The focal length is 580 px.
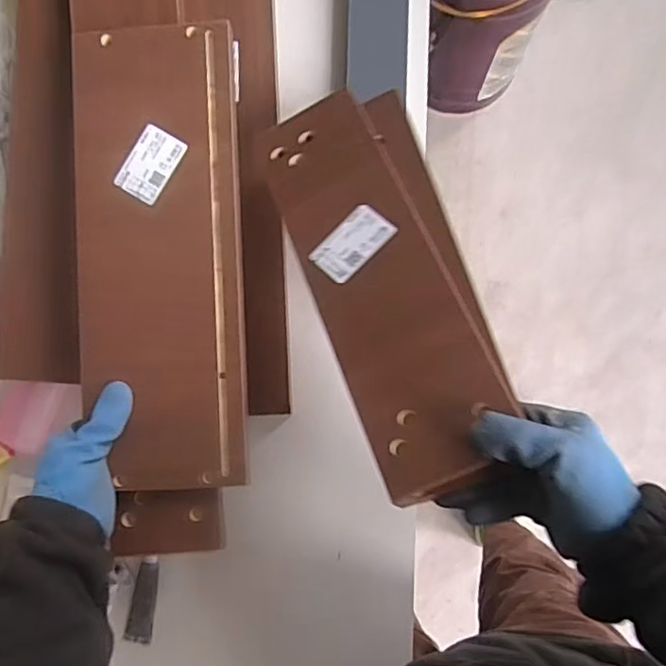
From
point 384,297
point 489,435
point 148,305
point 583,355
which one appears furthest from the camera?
point 583,355

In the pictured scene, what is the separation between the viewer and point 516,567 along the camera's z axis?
833 millimetres

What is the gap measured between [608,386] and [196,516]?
1174 millimetres

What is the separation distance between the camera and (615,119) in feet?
5.062

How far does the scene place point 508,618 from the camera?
693 mm

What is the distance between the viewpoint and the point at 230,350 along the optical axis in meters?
0.488

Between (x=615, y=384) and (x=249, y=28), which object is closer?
(x=249, y=28)

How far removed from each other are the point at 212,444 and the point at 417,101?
0.402m

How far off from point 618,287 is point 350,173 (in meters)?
1.072

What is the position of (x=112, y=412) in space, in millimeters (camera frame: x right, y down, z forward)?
(-181, 67, 467)

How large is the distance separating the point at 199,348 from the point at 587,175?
1.329 meters

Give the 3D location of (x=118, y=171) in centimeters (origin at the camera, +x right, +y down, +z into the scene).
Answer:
(-18.5, -13.5, 51.6)

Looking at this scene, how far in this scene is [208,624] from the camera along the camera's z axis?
0.558 m

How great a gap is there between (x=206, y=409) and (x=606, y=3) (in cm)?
156.7

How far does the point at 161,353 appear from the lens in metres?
0.488

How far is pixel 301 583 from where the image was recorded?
0.568m

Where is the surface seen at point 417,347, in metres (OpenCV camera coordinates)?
(0.059, 0.013, 0.417)

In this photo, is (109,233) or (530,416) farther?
(109,233)

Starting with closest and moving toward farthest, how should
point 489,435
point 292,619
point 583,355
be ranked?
point 489,435 → point 292,619 → point 583,355

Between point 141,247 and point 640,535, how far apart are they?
42.7 centimetres

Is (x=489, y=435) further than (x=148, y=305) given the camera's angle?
No

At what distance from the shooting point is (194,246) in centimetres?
50.3

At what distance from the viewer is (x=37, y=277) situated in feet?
1.849
